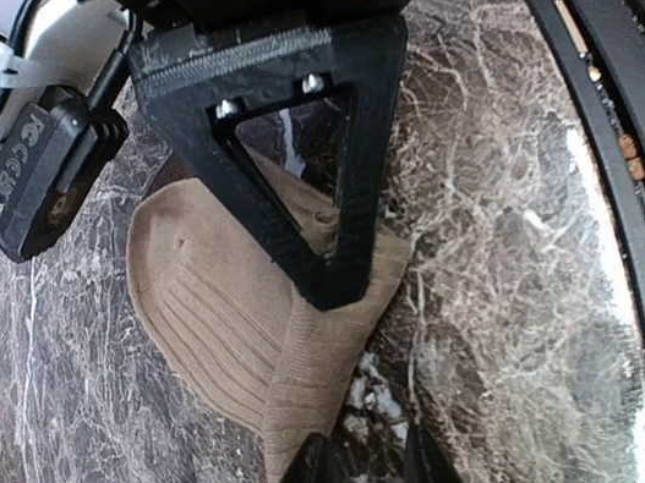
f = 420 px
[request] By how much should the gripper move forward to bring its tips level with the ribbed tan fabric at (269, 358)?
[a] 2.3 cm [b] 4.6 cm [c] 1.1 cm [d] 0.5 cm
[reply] b
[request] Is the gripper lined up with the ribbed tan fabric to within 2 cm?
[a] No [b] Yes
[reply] a
